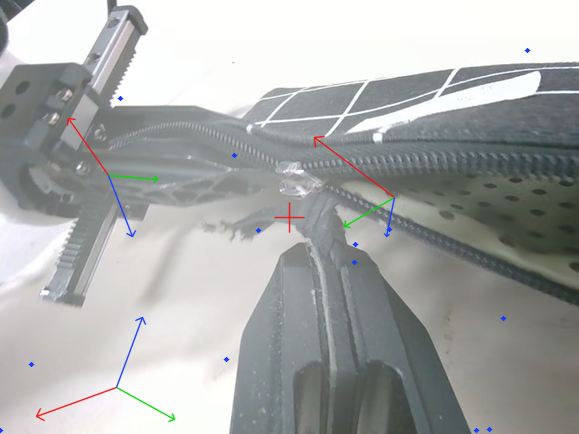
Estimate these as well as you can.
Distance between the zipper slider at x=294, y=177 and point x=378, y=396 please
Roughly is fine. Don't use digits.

five centimetres

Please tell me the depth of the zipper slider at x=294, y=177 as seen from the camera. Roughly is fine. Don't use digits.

eight centimetres

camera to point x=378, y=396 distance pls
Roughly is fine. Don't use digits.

six centimetres

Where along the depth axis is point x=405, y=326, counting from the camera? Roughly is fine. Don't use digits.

six centimetres

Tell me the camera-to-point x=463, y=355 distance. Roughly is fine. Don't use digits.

twelve centimetres

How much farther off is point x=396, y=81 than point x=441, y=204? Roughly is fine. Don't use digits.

five centimetres

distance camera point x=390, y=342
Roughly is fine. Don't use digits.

six centimetres

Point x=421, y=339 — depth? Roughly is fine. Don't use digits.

six centimetres

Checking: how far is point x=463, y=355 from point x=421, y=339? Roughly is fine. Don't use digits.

seven centimetres

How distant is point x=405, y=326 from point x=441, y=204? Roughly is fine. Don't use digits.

three centimetres

